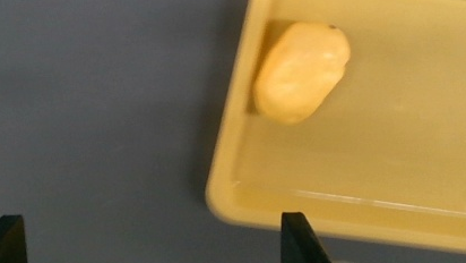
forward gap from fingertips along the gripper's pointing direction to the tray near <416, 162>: 25.5 centimeters.
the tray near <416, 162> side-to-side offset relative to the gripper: Right by 23.7 centimeters.
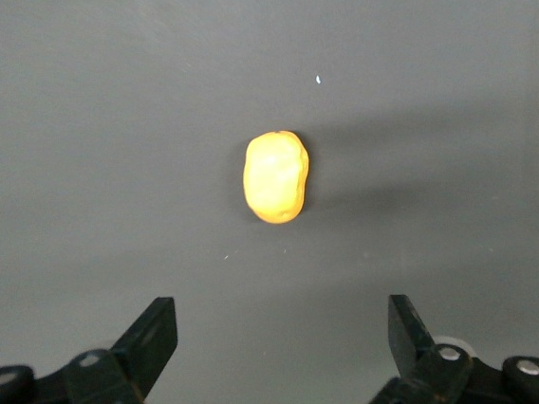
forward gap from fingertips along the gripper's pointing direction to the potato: 18.2 centimeters.
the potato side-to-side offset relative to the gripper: Left by 1.7 centimeters.
